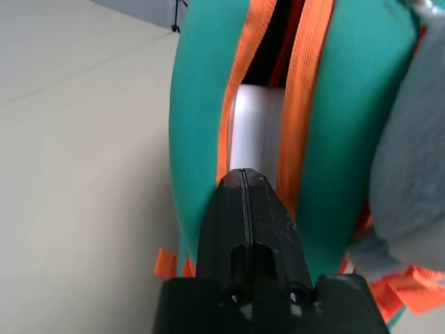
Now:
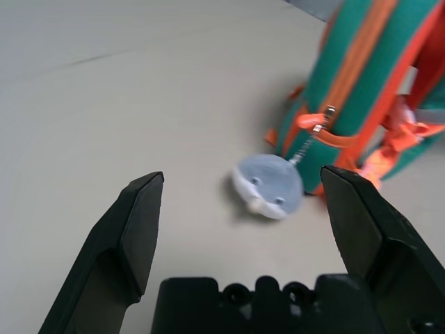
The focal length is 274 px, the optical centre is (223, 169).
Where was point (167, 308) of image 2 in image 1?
on the gripper
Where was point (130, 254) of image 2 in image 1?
on the gripper
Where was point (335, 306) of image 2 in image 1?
on the gripper
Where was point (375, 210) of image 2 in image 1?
on the gripper
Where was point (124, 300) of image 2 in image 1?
on the gripper
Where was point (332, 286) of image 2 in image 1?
on the gripper
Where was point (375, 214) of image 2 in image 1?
on the gripper
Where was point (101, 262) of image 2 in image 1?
on the gripper
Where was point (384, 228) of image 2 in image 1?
on the gripper
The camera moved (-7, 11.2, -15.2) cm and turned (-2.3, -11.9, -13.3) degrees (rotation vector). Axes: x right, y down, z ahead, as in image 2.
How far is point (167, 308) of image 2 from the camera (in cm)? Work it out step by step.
In image 1: it moves with the camera, so can't triangulate
Depth by eye ~ 6.2 cm
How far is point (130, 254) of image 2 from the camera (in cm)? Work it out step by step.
In image 1: it moves with the camera, so can't triangulate
Depth by eye ~ 8.4 cm
